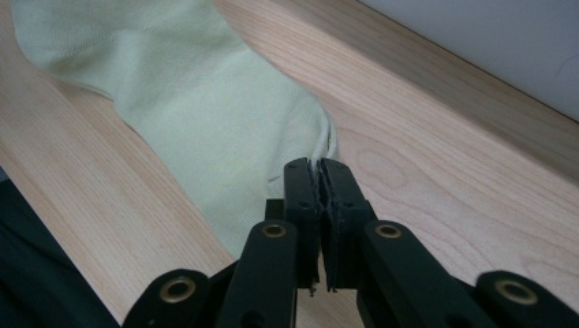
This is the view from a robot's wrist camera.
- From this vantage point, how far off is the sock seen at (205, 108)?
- That's 14.4 centimetres.
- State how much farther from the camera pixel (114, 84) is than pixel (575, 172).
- The gap is 4.1 centimetres.
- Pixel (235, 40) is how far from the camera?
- Maybe 16.2 centimetres.
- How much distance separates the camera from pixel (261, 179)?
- Approximately 11.9 centimetres.
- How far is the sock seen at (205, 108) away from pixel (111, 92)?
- Somewhere around 6.5 centimetres.
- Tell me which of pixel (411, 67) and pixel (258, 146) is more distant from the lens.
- I think pixel (411, 67).
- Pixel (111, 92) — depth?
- Roughly 16.6 centimetres from the viewpoint.
